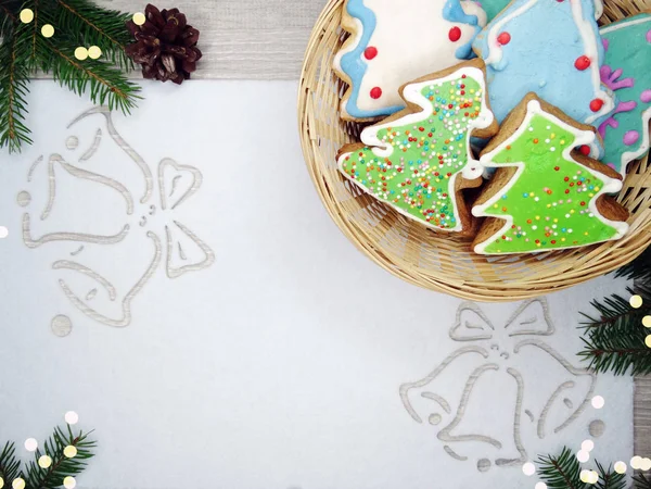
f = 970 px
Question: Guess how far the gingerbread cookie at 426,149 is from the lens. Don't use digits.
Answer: fifty-three centimetres

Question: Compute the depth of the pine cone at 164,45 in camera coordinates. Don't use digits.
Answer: fifty-seven centimetres

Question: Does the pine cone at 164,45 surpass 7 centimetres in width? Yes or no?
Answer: no

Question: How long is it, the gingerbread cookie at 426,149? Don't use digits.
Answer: nine centimetres

